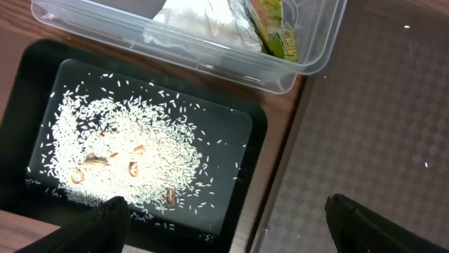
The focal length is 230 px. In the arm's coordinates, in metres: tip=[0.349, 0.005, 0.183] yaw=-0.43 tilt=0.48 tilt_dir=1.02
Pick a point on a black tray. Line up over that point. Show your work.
Black tray: at (33, 204)
Going straight down, the gripper lands at: (215, 157)
Gap right in the picture ≈ -0.219 m
Gap up in the picture ≈ -0.058 m
Picture right, in the arm's axes = (cos(yaw), sin(yaw)) = (cos(-0.43), sin(-0.43)) = (0.909, -0.417)
Picture up, in the arm's axes = (-sin(yaw), cos(yaw)) = (0.417, 0.909)
Move = gap right × picture right + gap up × picture up = -0.219 × (0.909, -0.417) + (-0.058) × (0.417, 0.909) = (-0.223, 0.039) m
Target = tip + move = (0.349, 0.005) + (-0.223, 0.039) = (0.126, 0.044) m
Length of the move = √((-0.223)² + 0.039²) = 0.226 m
Lined up before the move (within 0.02 m)? 0.226 ≥ 0.02, so no
